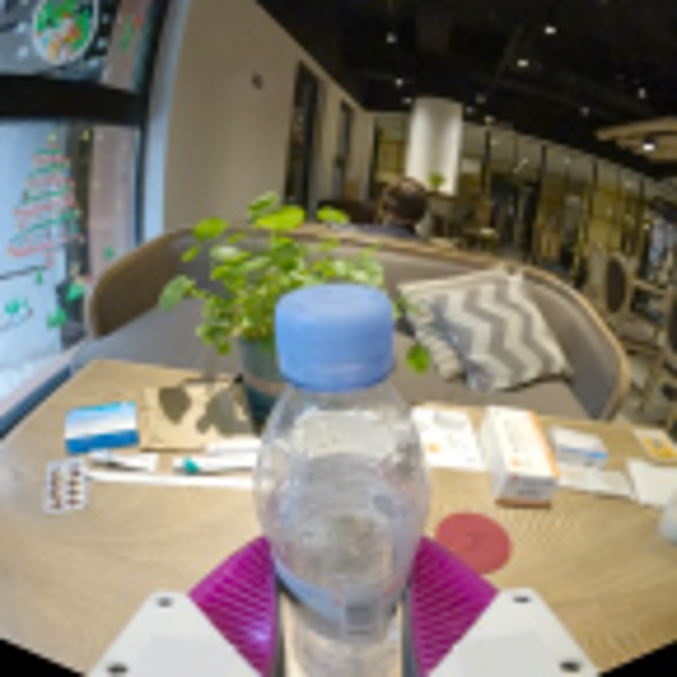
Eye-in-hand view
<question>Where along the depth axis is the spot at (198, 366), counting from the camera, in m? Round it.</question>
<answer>around 1.05m</answer>
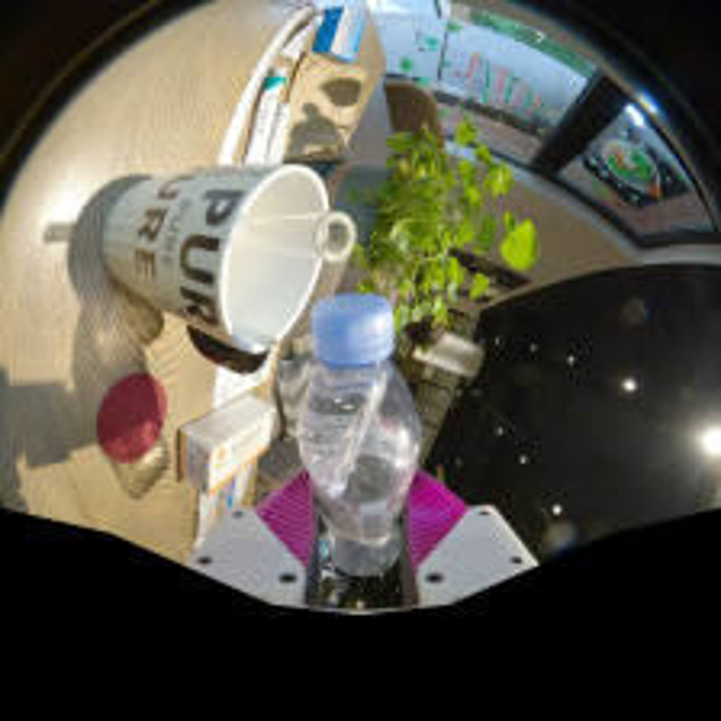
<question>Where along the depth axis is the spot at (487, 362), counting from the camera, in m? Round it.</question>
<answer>around 4.91m</answer>
